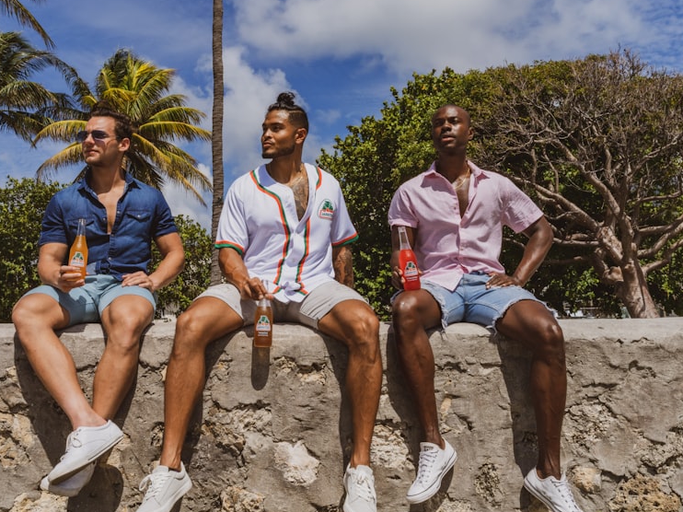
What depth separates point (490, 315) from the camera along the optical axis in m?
3.22

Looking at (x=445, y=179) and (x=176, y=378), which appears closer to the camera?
(x=176, y=378)

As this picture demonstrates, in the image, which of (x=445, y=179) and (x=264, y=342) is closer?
(x=264, y=342)

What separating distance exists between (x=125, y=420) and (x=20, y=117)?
83.5ft

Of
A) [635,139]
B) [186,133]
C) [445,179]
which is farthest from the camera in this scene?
[186,133]

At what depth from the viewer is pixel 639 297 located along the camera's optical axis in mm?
15182

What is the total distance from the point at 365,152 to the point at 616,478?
46.4 feet

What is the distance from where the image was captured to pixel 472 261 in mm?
3544

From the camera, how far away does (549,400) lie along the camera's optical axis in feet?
9.96

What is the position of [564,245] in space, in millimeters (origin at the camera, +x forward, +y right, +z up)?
(16992, 5936, 289)

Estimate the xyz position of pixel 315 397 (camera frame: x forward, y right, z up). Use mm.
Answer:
(3116, -133, -704)

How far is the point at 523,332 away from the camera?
309 centimetres

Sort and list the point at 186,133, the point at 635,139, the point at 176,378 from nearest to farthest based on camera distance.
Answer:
the point at 176,378
the point at 635,139
the point at 186,133

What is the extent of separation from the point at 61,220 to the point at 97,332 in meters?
0.74

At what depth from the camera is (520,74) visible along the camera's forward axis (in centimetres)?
1623

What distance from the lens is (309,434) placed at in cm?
311

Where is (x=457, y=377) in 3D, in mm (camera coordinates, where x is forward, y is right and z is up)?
(3196, 580, -610)

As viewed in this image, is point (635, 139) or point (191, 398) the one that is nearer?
point (191, 398)

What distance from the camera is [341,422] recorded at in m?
3.13

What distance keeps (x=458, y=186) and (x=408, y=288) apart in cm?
79

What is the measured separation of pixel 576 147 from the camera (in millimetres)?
16016

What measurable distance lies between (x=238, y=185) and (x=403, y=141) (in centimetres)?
1322

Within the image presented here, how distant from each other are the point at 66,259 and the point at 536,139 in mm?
13860
